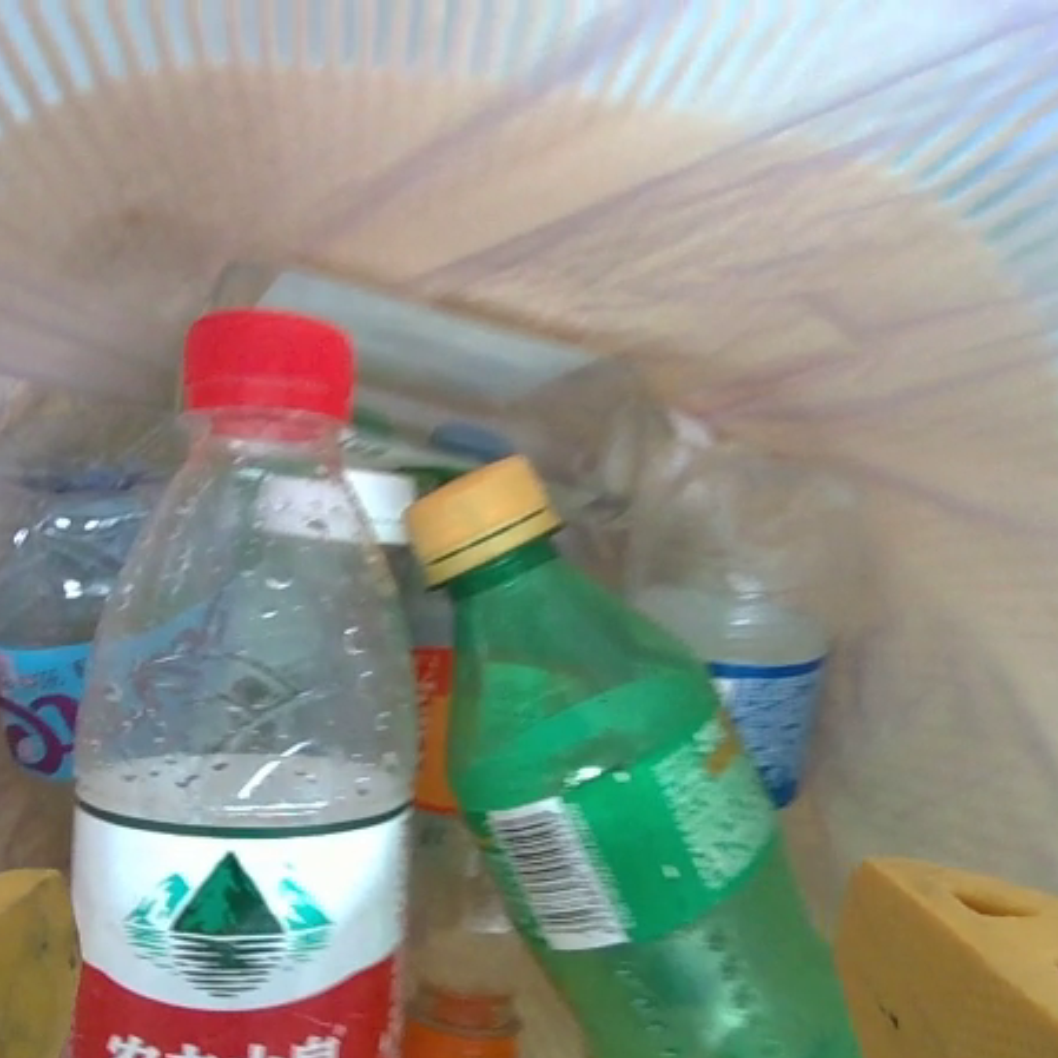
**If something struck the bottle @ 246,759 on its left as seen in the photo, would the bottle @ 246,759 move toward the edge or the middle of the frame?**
the middle

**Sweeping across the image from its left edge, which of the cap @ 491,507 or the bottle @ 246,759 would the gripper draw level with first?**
the bottle

